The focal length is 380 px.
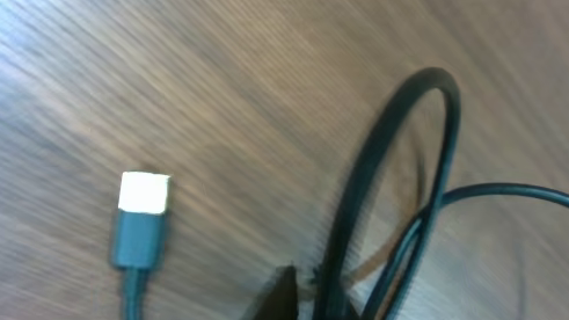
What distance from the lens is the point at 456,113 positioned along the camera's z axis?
0.185 metres

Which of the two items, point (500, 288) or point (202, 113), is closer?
point (202, 113)

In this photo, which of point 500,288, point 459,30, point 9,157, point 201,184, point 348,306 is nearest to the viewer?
point 348,306

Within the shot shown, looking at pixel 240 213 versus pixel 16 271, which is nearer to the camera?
pixel 16 271

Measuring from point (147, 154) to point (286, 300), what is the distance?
0.077m

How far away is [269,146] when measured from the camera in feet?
0.481

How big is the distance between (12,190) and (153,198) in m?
0.039

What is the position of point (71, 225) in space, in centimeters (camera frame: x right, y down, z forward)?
(-6.6, 2.0, 12.3)

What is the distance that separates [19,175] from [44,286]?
0.035 m

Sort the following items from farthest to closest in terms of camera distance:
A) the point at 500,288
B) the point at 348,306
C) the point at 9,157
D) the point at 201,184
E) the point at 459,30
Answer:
the point at 500,288 > the point at 459,30 > the point at 201,184 > the point at 9,157 > the point at 348,306

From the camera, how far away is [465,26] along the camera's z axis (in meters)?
0.183

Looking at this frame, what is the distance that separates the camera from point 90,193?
124mm

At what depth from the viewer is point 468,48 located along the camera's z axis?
18.5 centimetres

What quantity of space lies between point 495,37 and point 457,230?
0.106 meters

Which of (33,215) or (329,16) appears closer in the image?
(33,215)

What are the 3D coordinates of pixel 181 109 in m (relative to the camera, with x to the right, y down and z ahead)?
(-0.035, -0.017, 0.133)

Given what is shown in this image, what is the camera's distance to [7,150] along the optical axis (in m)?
0.115

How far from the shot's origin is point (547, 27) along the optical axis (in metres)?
0.210

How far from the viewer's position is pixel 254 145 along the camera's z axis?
5.68 inches

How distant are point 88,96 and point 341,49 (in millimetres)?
95

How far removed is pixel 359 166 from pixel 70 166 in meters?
0.109

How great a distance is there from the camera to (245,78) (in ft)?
0.461

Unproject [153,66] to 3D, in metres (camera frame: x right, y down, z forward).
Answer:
(-0.043, -0.031, 0.128)
